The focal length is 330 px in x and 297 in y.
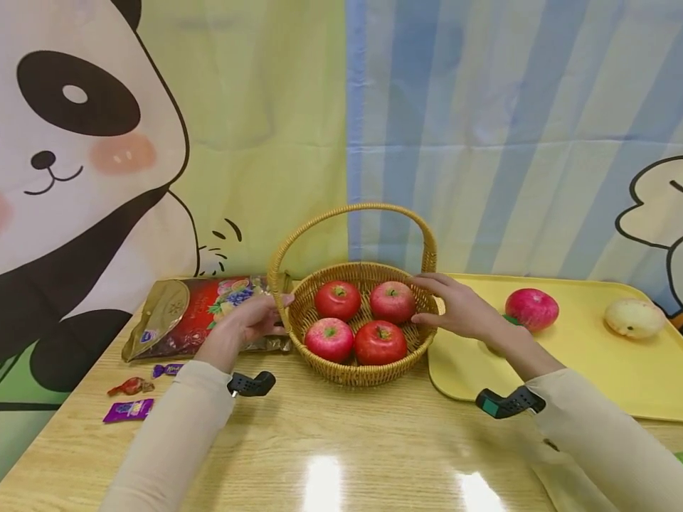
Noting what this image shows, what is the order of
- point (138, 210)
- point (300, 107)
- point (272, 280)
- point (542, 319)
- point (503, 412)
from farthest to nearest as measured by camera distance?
1. point (138, 210)
2. point (542, 319)
3. point (300, 107)
4. point (272, 280)
5. point (503, 412)

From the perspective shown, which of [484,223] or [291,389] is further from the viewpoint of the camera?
[484,223]

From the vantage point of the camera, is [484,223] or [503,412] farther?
[484,223]

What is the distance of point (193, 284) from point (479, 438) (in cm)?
57.1

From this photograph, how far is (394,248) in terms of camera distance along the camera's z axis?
0.655m

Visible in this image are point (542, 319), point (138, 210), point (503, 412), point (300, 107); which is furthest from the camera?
point (138, 210)

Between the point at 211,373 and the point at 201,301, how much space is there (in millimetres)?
261

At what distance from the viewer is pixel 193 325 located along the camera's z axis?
577mm

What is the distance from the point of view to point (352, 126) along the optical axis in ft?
1.660

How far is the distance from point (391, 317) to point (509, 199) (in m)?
0.315

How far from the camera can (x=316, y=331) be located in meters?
0.516

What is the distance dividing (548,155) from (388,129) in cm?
27.1

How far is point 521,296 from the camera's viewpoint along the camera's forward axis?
58.7cm

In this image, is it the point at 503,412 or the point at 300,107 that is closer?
the point at 503,412

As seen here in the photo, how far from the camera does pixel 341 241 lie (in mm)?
654

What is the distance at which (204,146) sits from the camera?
1.781 ft

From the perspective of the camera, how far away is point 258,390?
1.419 ft

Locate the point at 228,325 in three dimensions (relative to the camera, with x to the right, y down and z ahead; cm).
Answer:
(-16.1, 11.0, 47.3)

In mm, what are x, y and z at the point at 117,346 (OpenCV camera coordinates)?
(-396, 178, 585)

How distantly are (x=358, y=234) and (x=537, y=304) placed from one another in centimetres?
33.5

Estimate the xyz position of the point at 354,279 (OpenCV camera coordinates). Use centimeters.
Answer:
(2.6, 5.2, 66.3)

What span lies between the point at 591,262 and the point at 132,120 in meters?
0.867

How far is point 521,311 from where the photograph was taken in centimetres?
56.6
